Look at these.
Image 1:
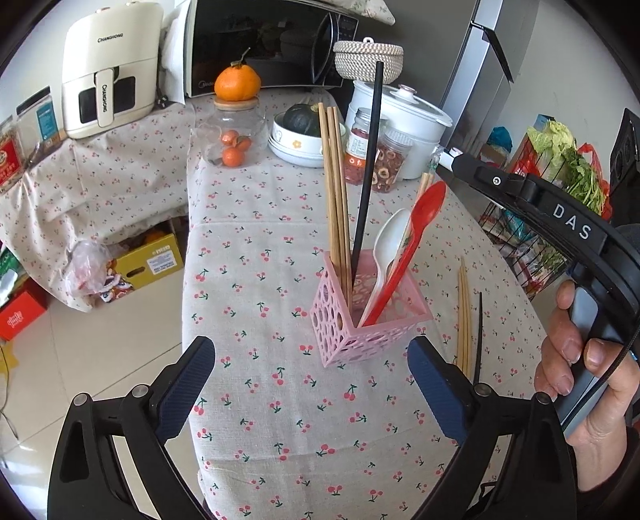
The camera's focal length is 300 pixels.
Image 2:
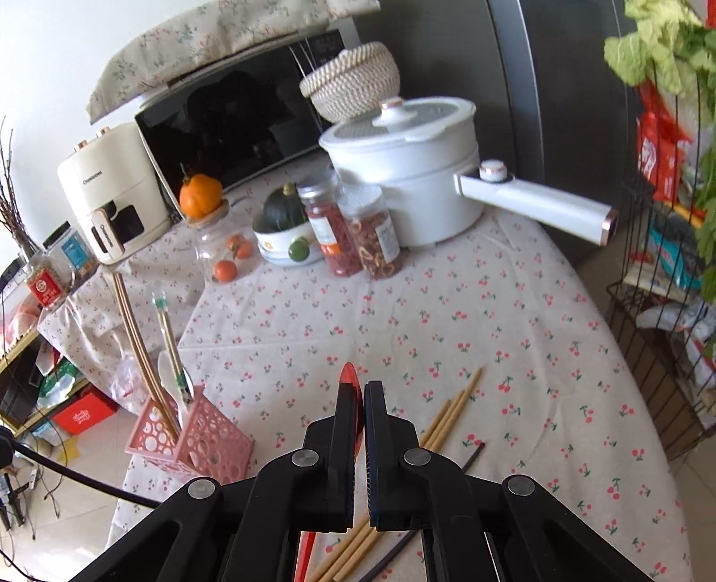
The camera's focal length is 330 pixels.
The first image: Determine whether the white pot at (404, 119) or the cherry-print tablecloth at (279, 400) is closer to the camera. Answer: cherry-print tablecloth
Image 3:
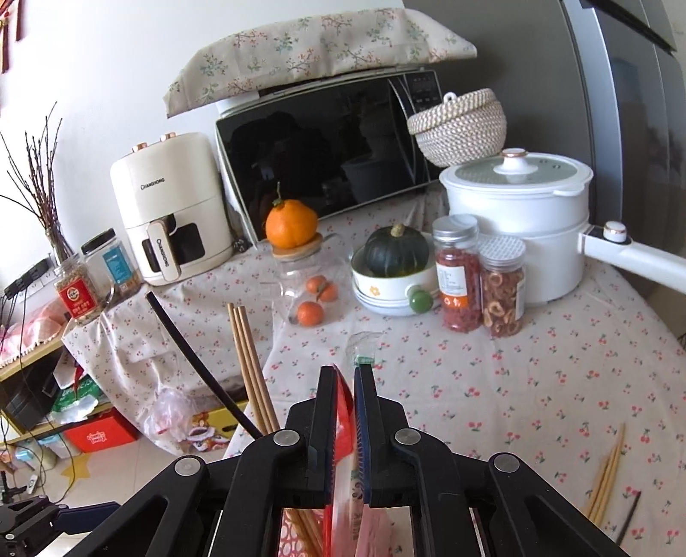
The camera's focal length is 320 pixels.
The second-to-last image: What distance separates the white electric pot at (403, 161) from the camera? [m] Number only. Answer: 0.386
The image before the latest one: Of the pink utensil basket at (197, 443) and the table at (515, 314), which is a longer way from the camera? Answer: table
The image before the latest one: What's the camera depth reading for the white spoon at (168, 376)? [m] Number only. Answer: 0.258
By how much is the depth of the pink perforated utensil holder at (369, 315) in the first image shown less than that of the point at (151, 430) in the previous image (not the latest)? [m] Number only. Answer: 0.046
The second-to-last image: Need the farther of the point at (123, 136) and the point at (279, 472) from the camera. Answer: point at (123, 136)
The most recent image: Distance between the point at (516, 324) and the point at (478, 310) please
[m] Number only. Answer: 0.057
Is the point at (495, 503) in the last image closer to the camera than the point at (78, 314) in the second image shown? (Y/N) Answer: Y
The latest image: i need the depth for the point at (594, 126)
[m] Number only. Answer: 0.409
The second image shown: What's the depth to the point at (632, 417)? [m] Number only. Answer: 0.213
